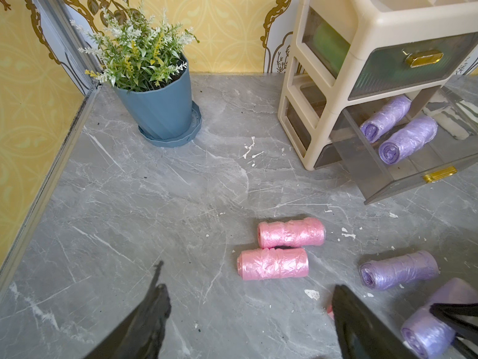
1. how far ahead along the gripper direction is the shut top drawer seen at (331,45)
26.3 cm.
2. The shut top drawer seen at (331,45), left or right of the fingertips, and how much?
Right 11.3 cm.
